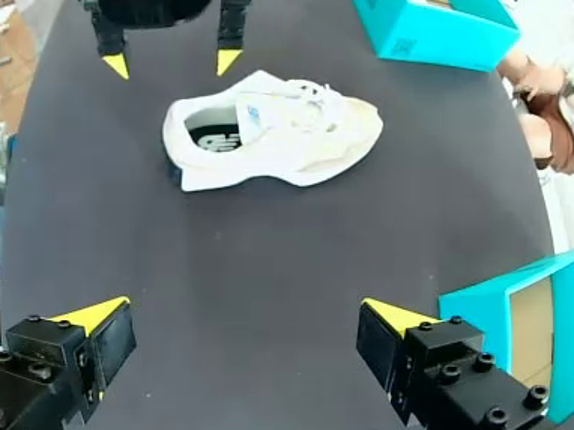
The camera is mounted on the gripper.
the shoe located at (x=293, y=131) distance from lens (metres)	0.336
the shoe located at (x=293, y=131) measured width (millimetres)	125
